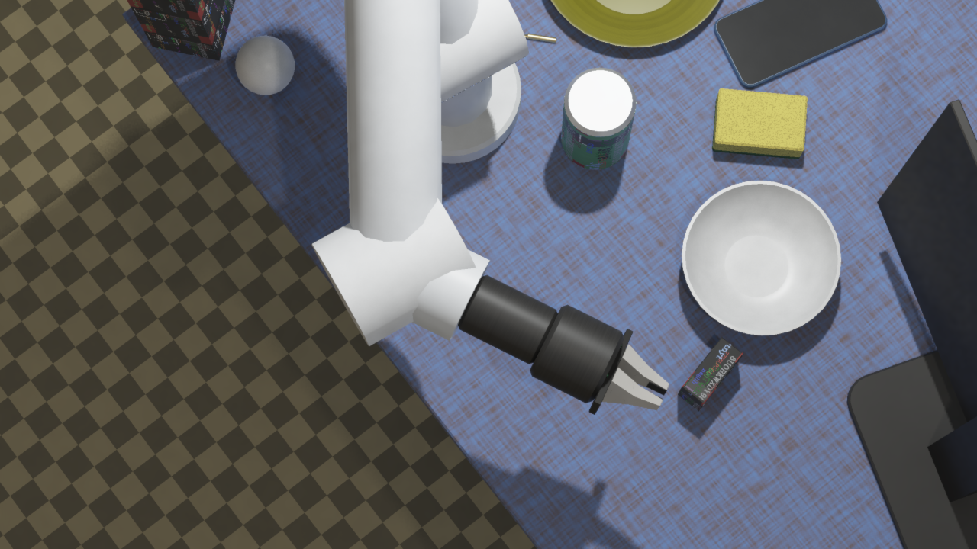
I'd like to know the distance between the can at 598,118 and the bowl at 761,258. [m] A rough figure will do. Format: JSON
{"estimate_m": 0.2}
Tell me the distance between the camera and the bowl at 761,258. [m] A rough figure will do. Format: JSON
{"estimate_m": 1.9}
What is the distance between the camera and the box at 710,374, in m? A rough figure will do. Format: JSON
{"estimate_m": 1.8}
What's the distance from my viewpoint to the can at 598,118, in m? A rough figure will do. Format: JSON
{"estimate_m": 1.8}
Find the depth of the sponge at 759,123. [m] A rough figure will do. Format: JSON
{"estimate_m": 1.9}
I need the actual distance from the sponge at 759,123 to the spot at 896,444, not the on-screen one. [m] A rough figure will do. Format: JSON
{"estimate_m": 0.3}
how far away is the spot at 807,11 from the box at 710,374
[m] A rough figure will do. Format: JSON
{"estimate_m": 0.4}
